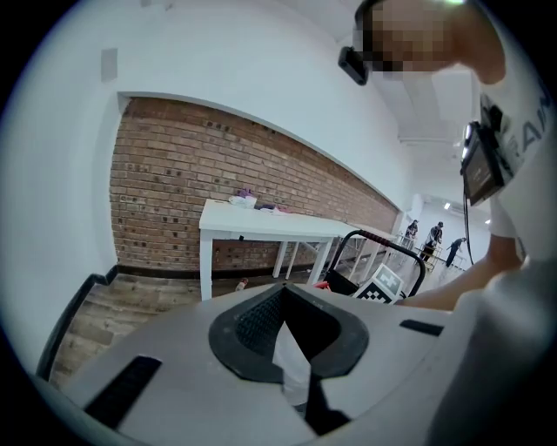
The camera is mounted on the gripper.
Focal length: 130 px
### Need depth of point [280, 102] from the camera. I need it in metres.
0.812 m

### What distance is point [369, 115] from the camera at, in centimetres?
130.7 cm

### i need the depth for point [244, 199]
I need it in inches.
36.1 in

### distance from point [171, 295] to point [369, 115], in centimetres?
297.9 cm

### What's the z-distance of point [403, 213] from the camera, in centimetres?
300.8 cm

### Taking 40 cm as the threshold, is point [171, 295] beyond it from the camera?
yes

